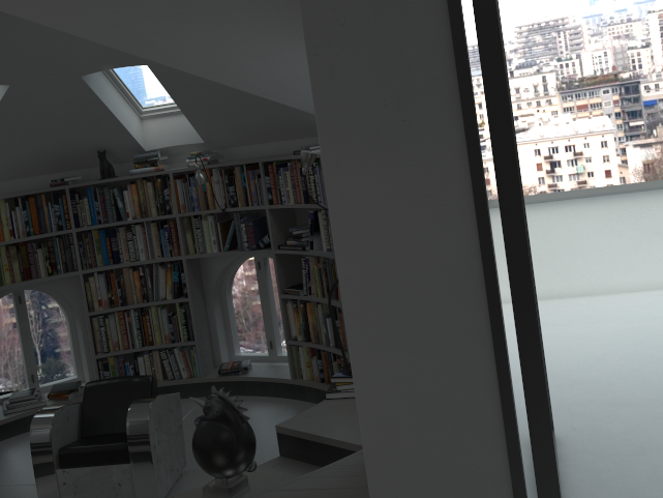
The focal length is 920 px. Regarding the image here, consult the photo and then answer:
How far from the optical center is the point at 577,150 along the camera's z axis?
19445 mm

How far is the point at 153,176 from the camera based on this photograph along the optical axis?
26.6 ft

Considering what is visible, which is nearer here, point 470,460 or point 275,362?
point 470,460

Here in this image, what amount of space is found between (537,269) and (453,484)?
13.0 ft

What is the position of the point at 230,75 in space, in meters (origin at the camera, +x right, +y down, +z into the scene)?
(-0.52, -0.89, 4.62)

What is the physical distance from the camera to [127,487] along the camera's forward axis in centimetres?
594

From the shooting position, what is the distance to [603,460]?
4.11 m

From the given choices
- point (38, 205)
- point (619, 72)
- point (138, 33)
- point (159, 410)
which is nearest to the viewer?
point (138, 33)

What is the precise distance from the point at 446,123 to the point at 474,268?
1.71ft

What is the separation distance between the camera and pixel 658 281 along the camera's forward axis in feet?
23.0

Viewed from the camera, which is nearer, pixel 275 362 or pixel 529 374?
pixel 529 374

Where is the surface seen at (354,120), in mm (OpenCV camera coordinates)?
(82, -462, 3293)

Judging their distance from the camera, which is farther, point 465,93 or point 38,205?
point 38,205

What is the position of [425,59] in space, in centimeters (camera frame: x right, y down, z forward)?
(33, -66, 321)

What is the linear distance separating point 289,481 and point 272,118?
3.77 meters

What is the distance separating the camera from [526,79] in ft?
64.2

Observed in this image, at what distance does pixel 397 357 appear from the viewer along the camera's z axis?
3.41 meters

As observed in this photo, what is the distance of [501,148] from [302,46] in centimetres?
148

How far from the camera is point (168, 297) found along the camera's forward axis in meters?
8.20

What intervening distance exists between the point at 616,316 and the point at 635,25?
13.7 meters

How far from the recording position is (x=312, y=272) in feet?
24.3

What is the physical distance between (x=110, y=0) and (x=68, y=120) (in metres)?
3.94

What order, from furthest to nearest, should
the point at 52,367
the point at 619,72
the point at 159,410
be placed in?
the point at 52,367, the point at 619,72, the point at 159,410
